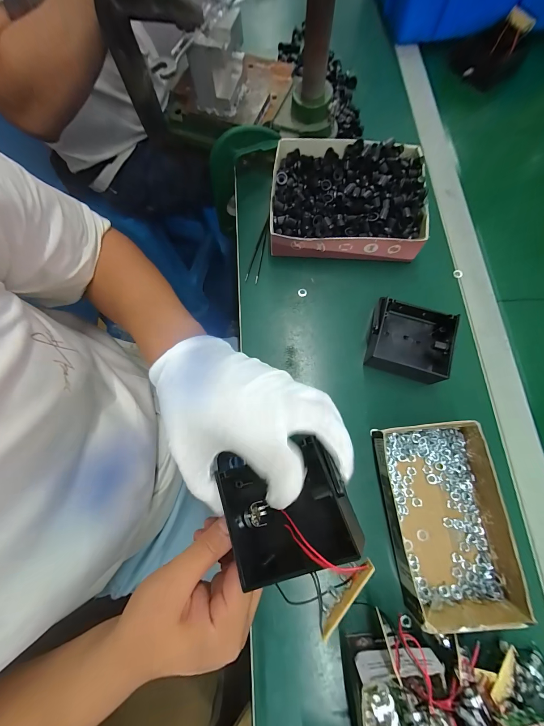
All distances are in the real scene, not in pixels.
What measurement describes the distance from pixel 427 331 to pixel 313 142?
30.7 cm

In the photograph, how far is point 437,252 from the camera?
367 mm

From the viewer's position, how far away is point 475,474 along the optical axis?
11.62 inches

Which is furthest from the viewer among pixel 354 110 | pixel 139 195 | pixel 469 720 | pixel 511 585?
pixel 139 195

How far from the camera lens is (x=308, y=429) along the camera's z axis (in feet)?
0.595

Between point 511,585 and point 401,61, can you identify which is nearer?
point 511,585

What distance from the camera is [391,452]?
30.3 centimetres

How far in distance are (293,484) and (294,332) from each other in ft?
0.718

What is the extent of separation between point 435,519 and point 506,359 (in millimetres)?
212

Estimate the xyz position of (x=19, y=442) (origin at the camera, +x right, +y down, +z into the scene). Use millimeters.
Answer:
(-172, 54, 183)

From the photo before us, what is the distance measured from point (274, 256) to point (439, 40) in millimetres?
497

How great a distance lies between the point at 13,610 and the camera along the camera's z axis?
186 millimetres

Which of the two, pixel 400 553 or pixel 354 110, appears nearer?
pixel 400 553

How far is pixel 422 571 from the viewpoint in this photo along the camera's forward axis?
0.909ft

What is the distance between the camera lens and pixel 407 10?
1.417ft

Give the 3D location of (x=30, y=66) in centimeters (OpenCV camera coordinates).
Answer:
(-31.2, -38.3, 34.7)

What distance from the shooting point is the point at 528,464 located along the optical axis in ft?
0.987

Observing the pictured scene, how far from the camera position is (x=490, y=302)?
1.154 feet

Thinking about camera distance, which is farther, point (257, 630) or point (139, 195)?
point (139, 195)

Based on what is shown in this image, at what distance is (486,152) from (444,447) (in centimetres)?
66.9

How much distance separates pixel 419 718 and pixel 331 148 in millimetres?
619

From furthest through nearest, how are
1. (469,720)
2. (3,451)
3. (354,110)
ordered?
(354,110), (469,720), (3,451)

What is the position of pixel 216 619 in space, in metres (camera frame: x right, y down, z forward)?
(-0.038, 0.174, 0.183)
